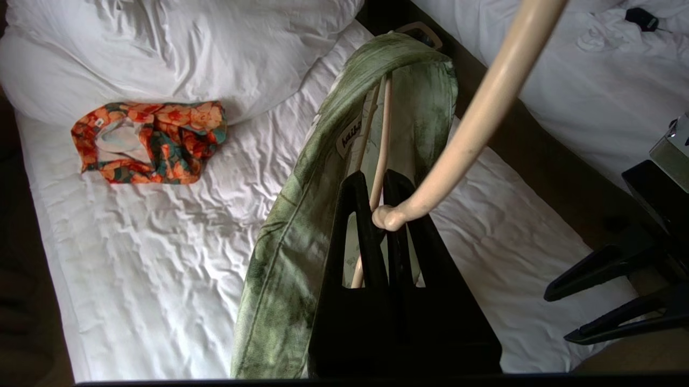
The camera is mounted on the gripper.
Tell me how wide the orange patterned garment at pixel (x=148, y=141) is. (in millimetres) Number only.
227

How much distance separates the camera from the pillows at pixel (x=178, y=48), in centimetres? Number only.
93.6

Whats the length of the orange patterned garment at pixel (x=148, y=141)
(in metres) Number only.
0.447

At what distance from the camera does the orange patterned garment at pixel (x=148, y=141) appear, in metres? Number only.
0.929

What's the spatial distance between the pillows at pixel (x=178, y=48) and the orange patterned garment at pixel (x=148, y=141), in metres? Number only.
0.268

